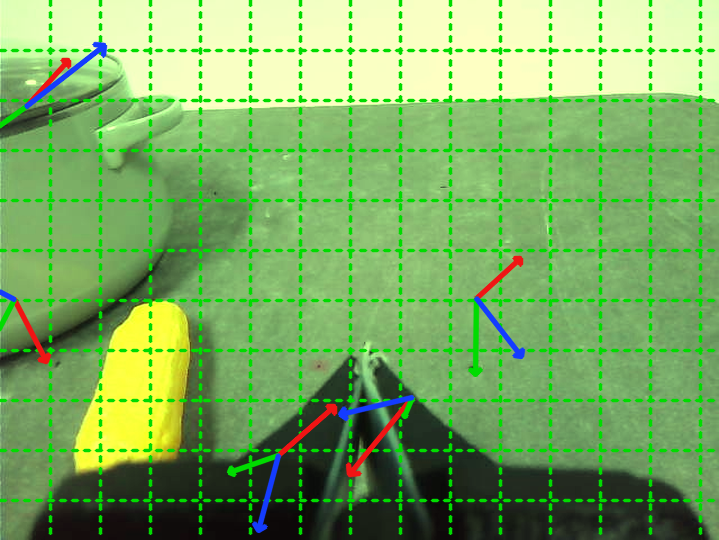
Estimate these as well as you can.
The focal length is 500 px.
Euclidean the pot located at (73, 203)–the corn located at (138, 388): 120 mm
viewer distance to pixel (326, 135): 621 mm
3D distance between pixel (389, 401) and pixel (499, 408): 179 mm
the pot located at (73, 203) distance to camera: 285 mm
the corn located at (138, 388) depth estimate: 236 mm
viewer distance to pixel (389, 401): 102 mm
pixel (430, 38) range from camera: 674 mm
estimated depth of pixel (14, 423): 268 mm
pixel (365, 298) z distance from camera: 345 mm
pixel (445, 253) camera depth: 388 mm
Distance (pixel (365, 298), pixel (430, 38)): 470 mm
